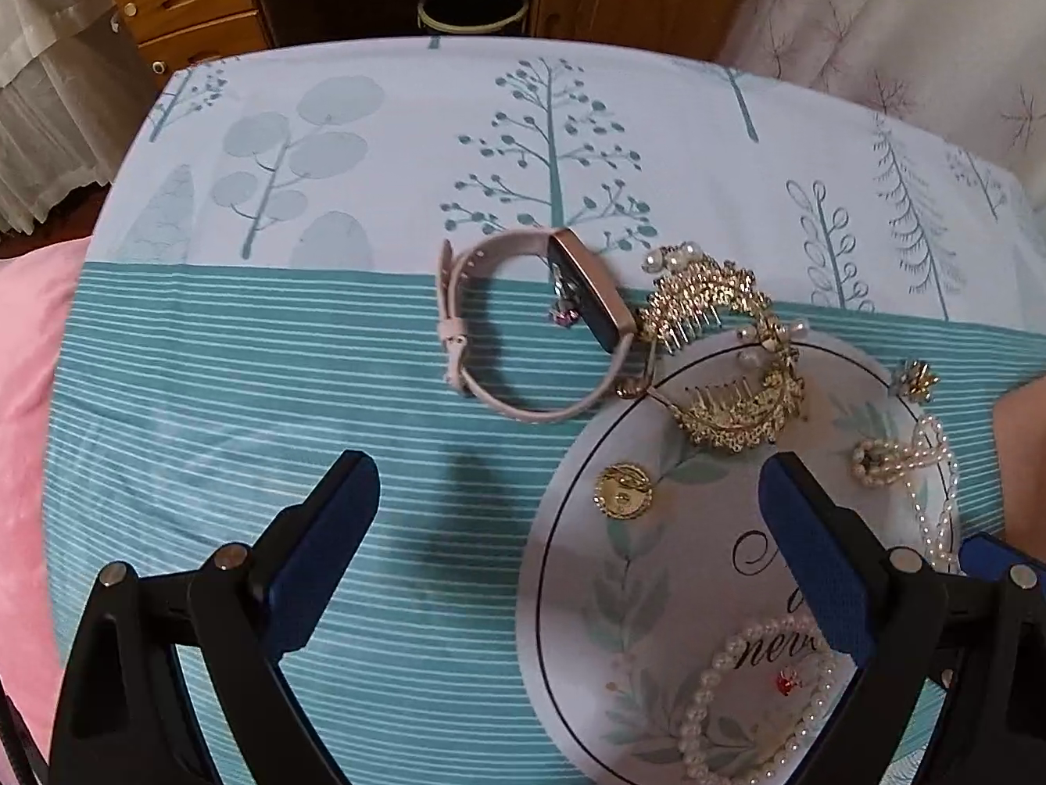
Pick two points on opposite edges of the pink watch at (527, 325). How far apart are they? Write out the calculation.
True size: about 6.2 cm
Edge pixels: (438, 328), (634, 322)
Size in pixels = sqrt((634 - 438)^2 + (328 - 322)^2) = 196 px
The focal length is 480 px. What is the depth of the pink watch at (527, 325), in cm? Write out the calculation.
Distance from the camera = focal length * true size / size in pixels = 480 * 6.2 / 196 = 15.2 cm
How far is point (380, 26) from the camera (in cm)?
100.4
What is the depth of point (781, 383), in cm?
17.2
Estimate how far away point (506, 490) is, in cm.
15.0
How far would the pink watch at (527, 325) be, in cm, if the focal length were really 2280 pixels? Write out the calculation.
Distance from the camera = focal length * true size / size in pixels = 2280 * 6.2 / 196 = 72.1 cm
